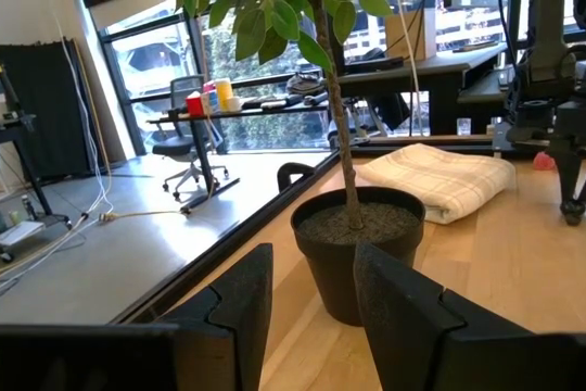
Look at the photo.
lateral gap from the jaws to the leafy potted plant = right by 77 millimetres
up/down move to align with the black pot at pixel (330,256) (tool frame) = down by 86 millimetres
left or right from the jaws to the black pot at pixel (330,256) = right
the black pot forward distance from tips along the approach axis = 155 millimetres
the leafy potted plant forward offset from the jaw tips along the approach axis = 222 millimetres
